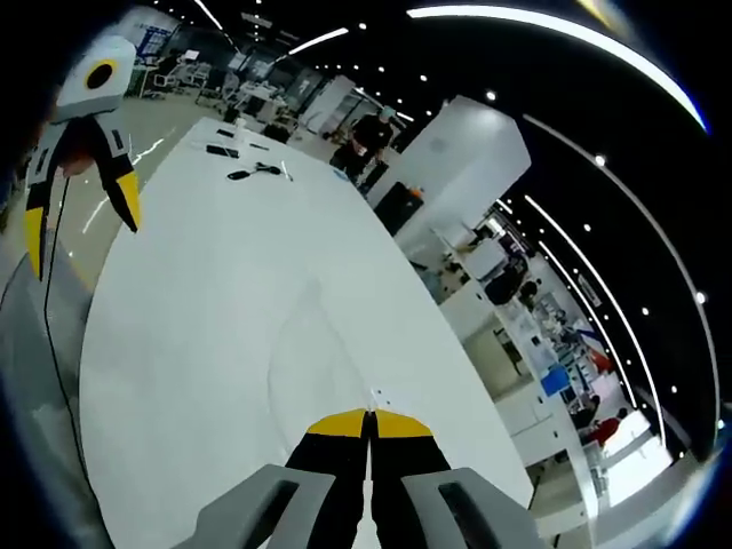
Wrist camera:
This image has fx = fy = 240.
Report the depth value at the spot at (496, 374).
[A] 1.919 m [B] 5.965 m [C] 10.516 m [D] 3.383 m
[D]
How far is the spot at (507, 451) from me, looking through this camera?
[A] 0.672 m [B] 0.345 m [C] 0.177 m
[A]
what depth is the spot at (318, 195) at
[A] 0.322 m [B] 1.972 m [C] 1.078 m [D] 0.589 m
[C]
Let me check the distance from the spot at (507, 451) to the spot at (496, 374).
[A] 0.549 m [B] 1.781 m [C] 0.989 m [D] 3.209 m
[D]
Would you say the spot at (184, 172) or the spot at (277, 159) is farther from the camera?
[A] the spot at (184, 172) [B] the spot at (277, 159)
[B]
From where this photo was taken, how far away is the spot at (407, 400)?
[A] 0.891 m [B] 0.560 m
[B]
Straight-line distance, the spot at (422, 251) to the spot at (184, 172)?
[A] 3.044 m [B] 1.881 m
[A]
How much distance separates the camera from the spot at (422, 251)?
[A] 3.257 m [B] 2.318 m
[A]
